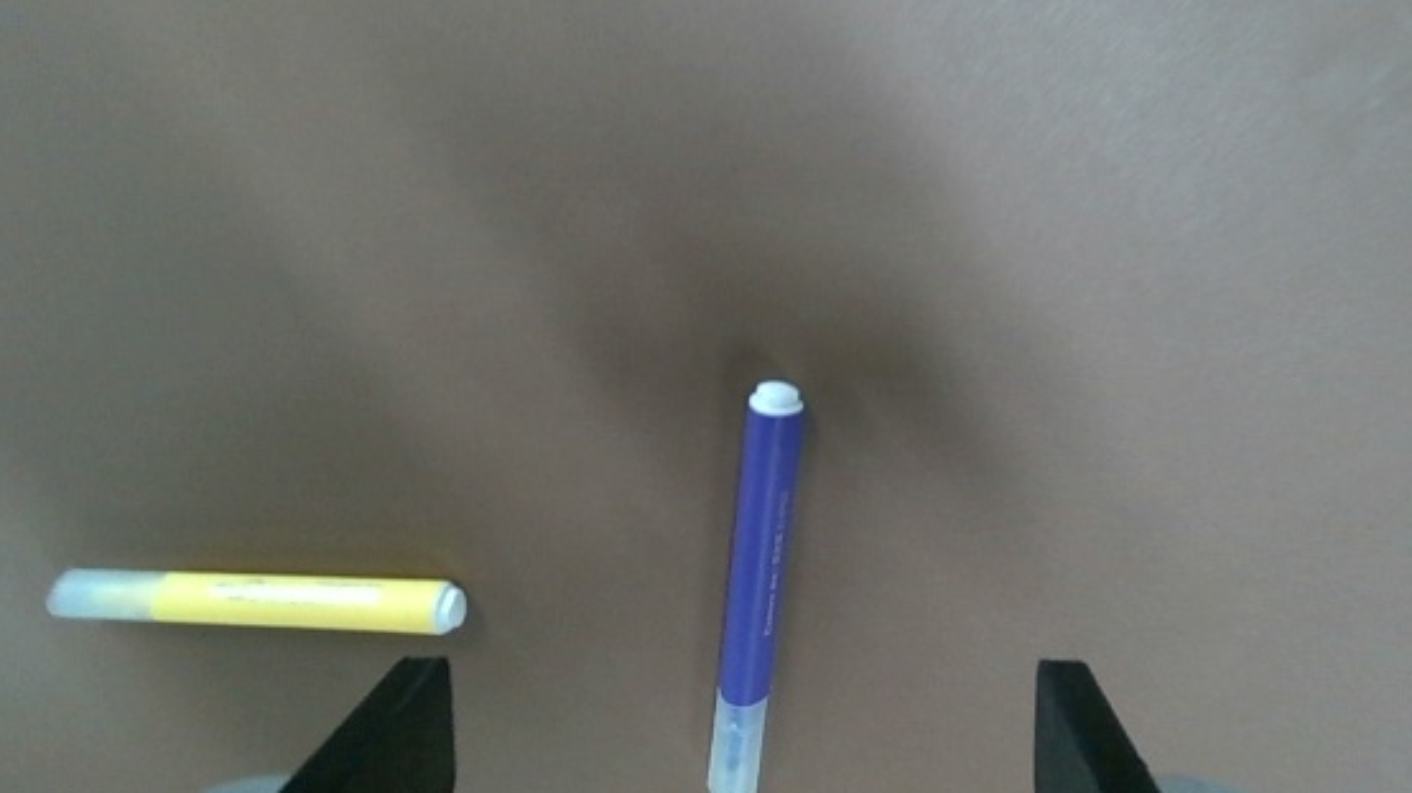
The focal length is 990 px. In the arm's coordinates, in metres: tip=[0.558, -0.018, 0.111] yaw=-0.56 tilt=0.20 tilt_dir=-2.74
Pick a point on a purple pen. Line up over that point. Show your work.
Purple pen: at (776, 419)
Spot straight below the gripper: (820, 425)
Offset right in the picture ≈ -0.012 m
Offset up in the picture ≈ 0.004 m
Picture right, in the arm's axes = (cos(yaw), sin(yaw)) = (cos(-0.56), sin(-0.56)) = (0.847, -0.531)
Picture up, in the arm's axes = (-sin(yaw), cos(yaw)) = (0.531, 0.847)
Move = offset right × picture right + offset up × picture up = -0.012 × (0.847, -0.531) + 0.004 × (0.531, 0.847) = (-0.008, 0.010) m
Target = tip + move = (0.558, -0.018) + (-0.008, 0.010) = (0.550, -0.008) m
Distance to move = √((-0.008)² + 0.010²) = 0.013 m
Lined up before the move (within 0.02 m)? 0.013 < 0.02, so yes
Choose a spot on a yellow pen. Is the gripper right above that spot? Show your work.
Yellow pen: at (202, 597)
Spot straight below the gripper: (820, 425)
Offset right in the picture ≈ -0.194 m
Offset up in the picture ≈ -0.058 m
Picture right, in the arm's axes = (cos(yaw), sin(yaw)) = (cos(-0.56), sin(-0.56)) = (0.847, -0.531)
Picture up, in the arm's axes = (-sin(yaw), cos(yaw)) = (0.531, 0.847)
Move = offset right × picture right + offset up × picture up = -0.194 × (0.847, -0.531) + (-0.058) × (0.531, 0.847) = (-0.195, 0.054) m
Target = tip + move = (0.558, -0.018) + (-0.195, 0.054) = (0.363, 0.036) m
Distance to move = √((-0.195)² + 0.054²) = 0.202 m
Lined up (within 0.02 m)? 0.202 ≥ 0.02, so no
